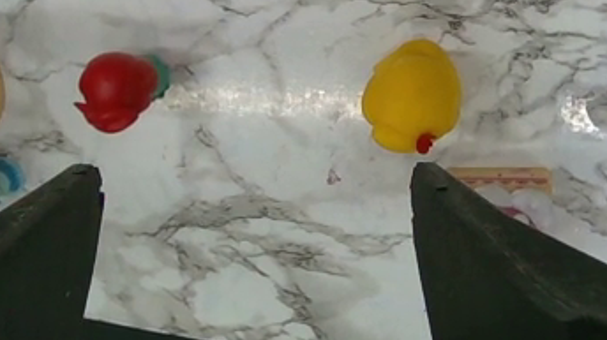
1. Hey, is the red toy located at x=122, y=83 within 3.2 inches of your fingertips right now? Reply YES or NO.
NO
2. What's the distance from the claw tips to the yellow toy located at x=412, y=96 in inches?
~5.3 inches
